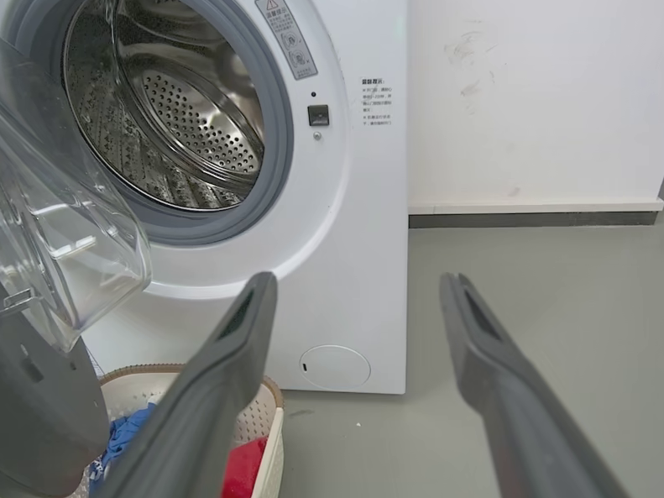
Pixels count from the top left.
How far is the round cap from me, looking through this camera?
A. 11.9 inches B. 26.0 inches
B.
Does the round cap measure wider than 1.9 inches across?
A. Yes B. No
A.
